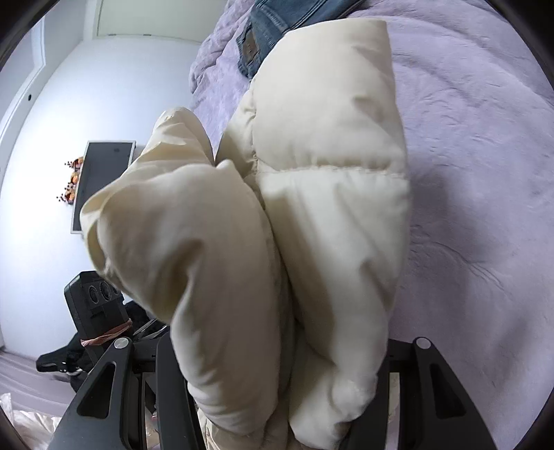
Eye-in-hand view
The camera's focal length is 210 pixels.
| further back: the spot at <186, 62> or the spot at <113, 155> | The spot at <186, 62> |
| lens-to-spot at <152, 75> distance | 137 cm |
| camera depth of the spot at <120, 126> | 123 cm |
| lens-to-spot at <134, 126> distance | 130 cm |
